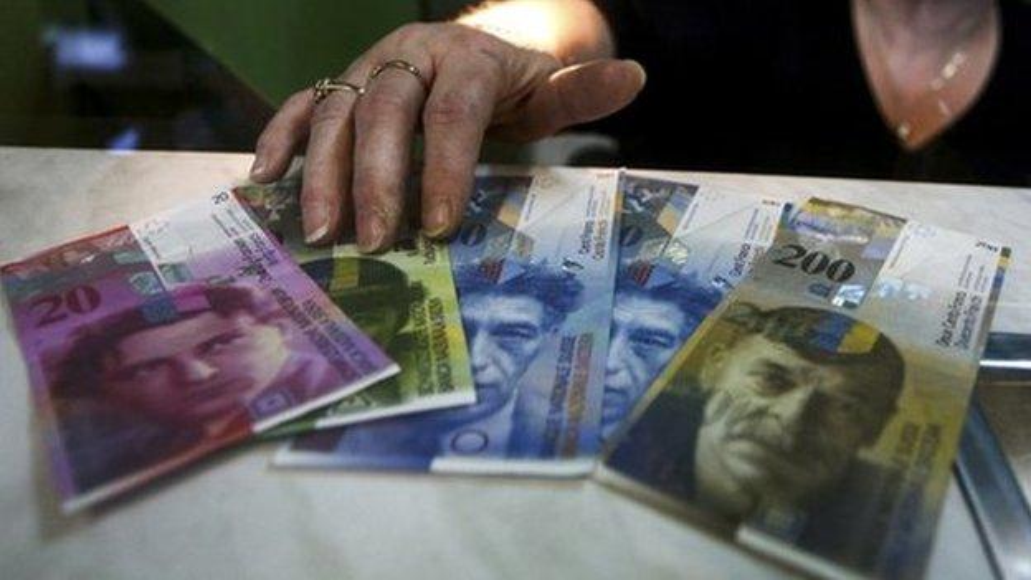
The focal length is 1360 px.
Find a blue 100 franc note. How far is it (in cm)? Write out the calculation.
Location: (511, 337)
Endpoints: (438, 470), (603, 172)
Size in the image = sqrt((603 - 438)^2 + (470 - 172)^2) = 341 px
Actual size: about 8.8 cm
Depth = focal length * actual size / size in the image = 1360 * 8.8 / 341 = 35.1 cm
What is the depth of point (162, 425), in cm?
32.0
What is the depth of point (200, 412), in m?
0.324
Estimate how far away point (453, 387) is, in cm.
33.2
